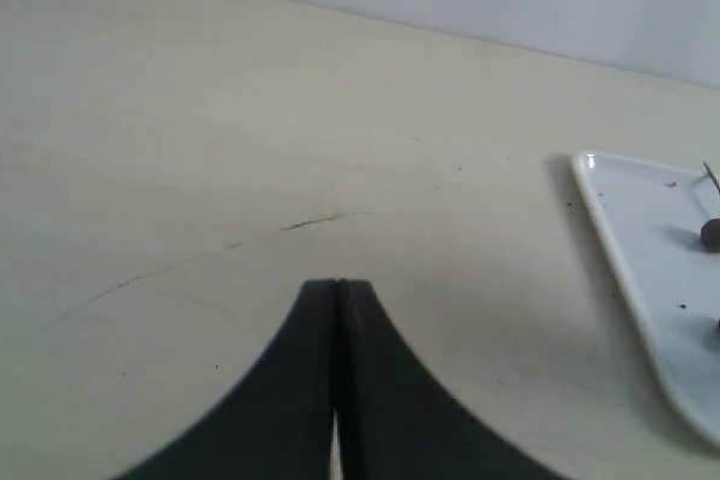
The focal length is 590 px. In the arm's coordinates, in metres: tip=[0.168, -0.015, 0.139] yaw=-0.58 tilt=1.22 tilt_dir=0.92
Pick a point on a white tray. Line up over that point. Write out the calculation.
White tray: pixel (650, 207)
Going straight down, the gripper lands: below the picture
Gap right in the picture ≈ 0.296 m
Gap up in the picture ≈ 0.276 m
Picture right, in the arm's axes = (cos(yaw), sin(yaw)) = (cos(-0.58), sin(-0.58)) = (0.836, -0.548)
Picture up, in the arm's axes = (-sin(yaw), cos(yaw)) = (0.548, 0.836)
Move = gap right × picture right + gap up × picture up = 0.296 × (0.836, -0.548) + 0.276 × (0.548, 0.836) = (0.399, 0.069) m
Target = tip + move = (0.168, -0.015) + (0.399, 0.069) = (0.567, 0.054) m
Distance to move = √(0.399² + 0.069²) = 0.405 m
Lined up before the move (within 0.02 m)? 0.405 ≥ 0.02, so no
